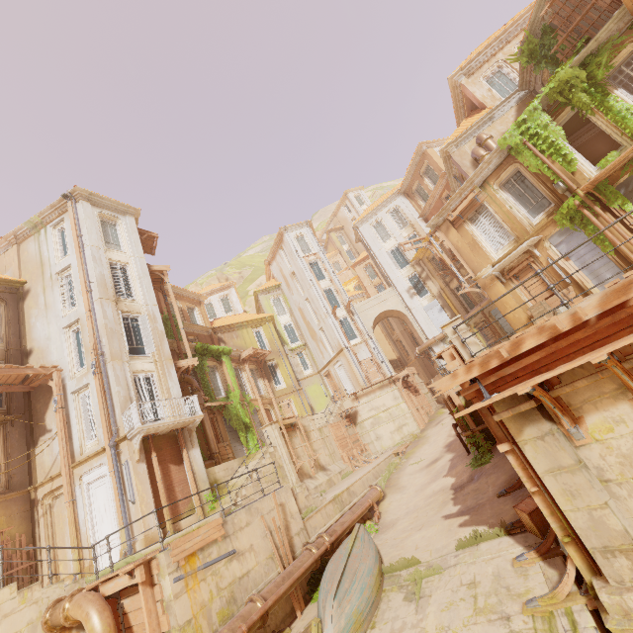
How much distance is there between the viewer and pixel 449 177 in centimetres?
2323

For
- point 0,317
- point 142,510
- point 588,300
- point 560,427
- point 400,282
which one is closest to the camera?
point 588,300

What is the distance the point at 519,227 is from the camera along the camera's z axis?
16188mm

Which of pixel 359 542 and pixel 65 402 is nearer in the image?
pixel 359 542

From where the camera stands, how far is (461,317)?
7.49 m

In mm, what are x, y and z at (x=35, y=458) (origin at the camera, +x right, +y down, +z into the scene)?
(-13829, 6975, 15555)

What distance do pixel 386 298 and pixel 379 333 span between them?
37.3 ft

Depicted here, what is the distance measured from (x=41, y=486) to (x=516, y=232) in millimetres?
26211

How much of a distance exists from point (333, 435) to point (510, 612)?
16.9 metres

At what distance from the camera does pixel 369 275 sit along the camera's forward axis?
51.5 metres

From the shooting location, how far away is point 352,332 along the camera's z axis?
32.5m

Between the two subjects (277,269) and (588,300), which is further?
(277,269)

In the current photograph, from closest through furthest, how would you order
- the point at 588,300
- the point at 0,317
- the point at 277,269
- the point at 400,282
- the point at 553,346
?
the point at 588,300
the point at 553,346
the point at 0,317
the point at 400,282
the point at 277,269

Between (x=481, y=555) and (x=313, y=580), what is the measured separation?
568cm

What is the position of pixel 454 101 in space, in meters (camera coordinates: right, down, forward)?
(9.77, -15.24, 22.42)

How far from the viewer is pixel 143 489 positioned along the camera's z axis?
44.2 feet

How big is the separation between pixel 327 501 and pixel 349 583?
5368 mm

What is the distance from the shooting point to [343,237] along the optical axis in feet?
207

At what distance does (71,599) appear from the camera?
789 centimetres

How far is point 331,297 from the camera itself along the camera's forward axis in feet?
112

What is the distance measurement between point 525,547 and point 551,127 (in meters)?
16.5

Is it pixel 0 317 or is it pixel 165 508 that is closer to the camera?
pixel 165 508

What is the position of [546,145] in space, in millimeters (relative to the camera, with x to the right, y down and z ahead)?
(10512, -7800, 14469)
